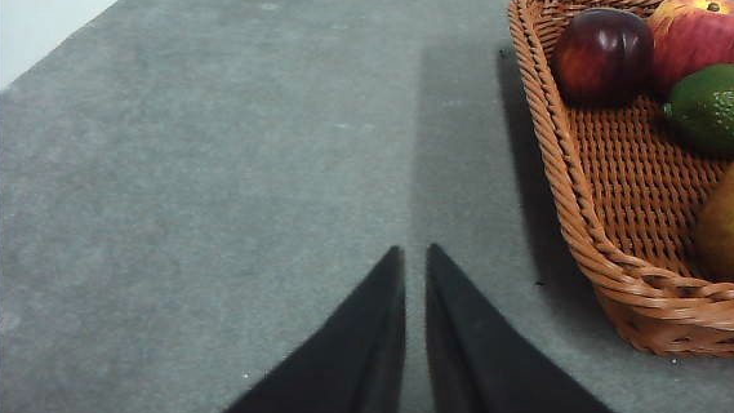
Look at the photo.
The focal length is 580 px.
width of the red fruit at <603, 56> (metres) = 0.059
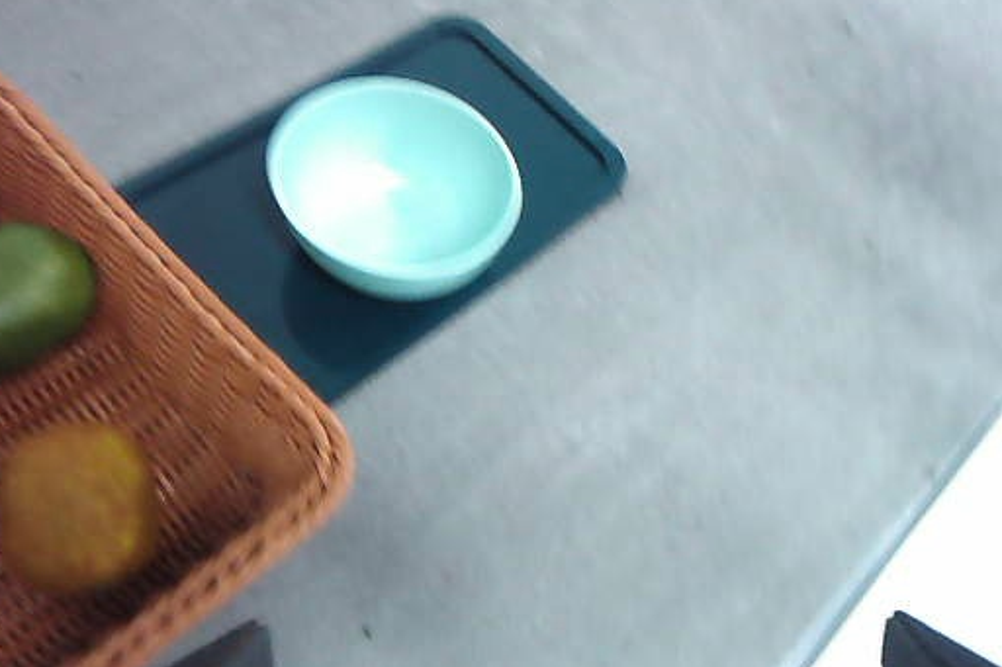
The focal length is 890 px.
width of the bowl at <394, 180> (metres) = 0.123
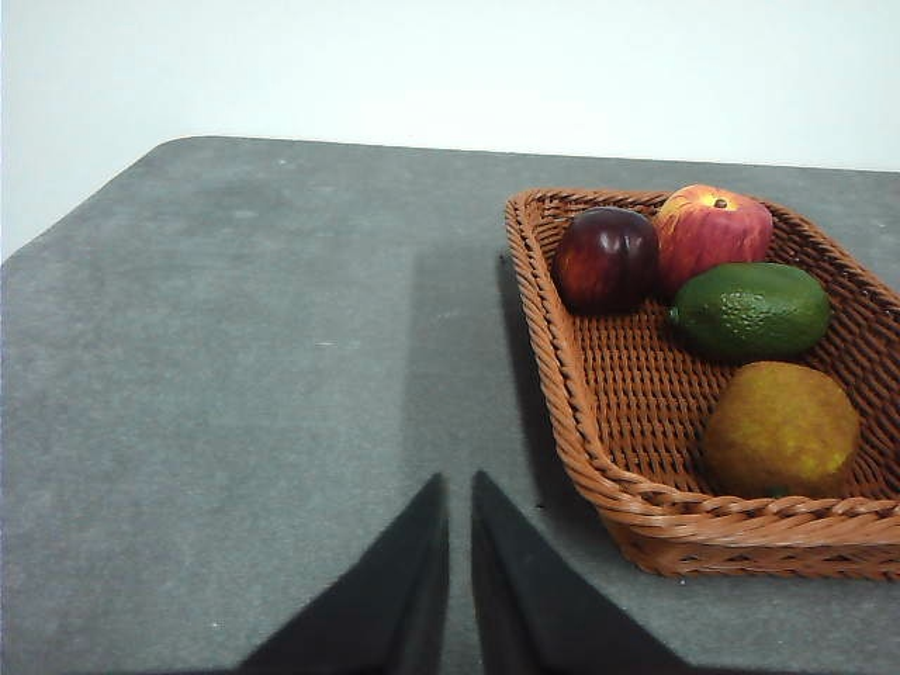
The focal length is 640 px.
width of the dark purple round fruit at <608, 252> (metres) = 0.061
